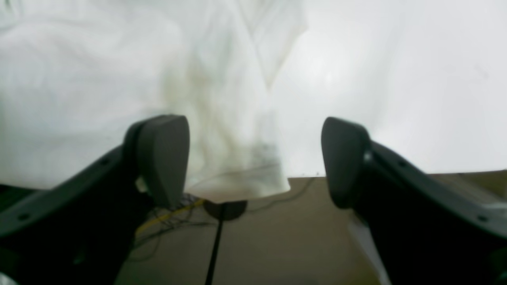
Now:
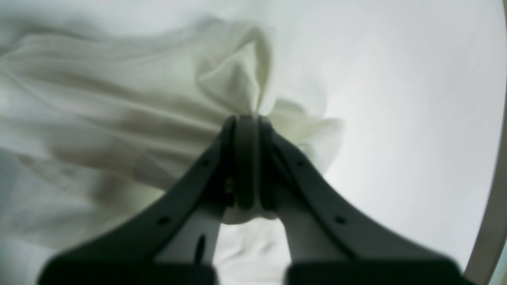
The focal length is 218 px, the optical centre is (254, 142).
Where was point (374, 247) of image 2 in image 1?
on the gripper
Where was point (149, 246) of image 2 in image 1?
on the gripper
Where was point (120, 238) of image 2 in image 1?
on the gripper
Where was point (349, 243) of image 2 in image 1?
on the gripper
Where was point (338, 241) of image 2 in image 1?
on the gripper
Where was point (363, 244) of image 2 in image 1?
on the gripper
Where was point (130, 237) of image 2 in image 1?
on the gripper
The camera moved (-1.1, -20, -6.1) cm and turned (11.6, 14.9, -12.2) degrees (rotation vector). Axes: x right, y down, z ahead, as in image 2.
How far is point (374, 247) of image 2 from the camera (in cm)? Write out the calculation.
In image 1: it moves with the camera, so can't triangulate
Estimated depth ≈ 5.0 cm
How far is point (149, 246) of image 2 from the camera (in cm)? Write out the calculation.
In image 1: it moves with the camera, so can't triangulate
Estimated depth ≈ 4.9 cm
